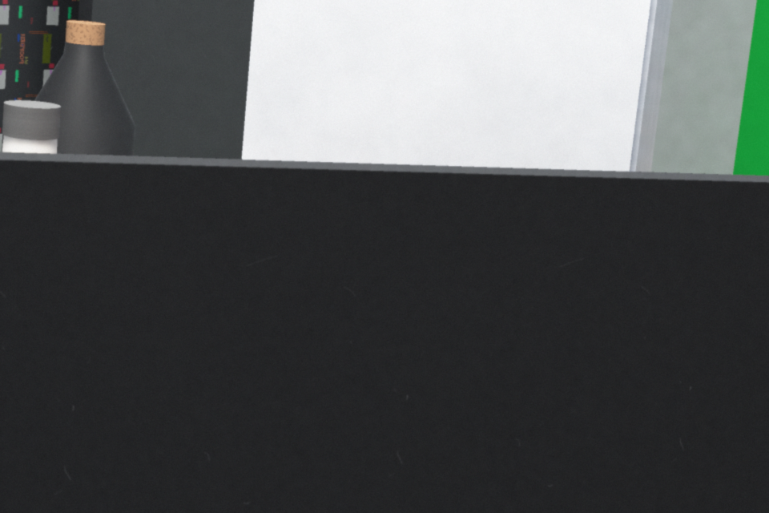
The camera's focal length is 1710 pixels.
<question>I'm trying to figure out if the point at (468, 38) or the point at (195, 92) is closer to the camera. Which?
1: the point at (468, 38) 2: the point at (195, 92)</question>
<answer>1: the point at (468, 38)</answer>
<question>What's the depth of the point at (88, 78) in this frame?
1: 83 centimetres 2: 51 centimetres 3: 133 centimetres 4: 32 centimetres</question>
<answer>3: 133 centimetres</answer>
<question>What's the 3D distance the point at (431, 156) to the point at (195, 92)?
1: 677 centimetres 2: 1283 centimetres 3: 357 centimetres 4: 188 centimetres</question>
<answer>3: 357 centimetres</answer>
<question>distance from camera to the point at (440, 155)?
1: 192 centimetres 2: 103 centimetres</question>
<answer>2: 103 centimetres</answer>
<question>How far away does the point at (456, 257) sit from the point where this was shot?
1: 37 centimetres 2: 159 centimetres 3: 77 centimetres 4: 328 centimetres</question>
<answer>3: 77 centimetres</answer>
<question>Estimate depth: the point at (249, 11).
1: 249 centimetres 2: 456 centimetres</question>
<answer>2: 456 centimetres</answer>
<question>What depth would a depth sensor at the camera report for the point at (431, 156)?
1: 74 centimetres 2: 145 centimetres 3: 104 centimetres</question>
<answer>3: 104 centimetres</answer>
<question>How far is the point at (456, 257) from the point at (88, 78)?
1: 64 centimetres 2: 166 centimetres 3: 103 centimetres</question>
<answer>1: 64 centimetres</answer>
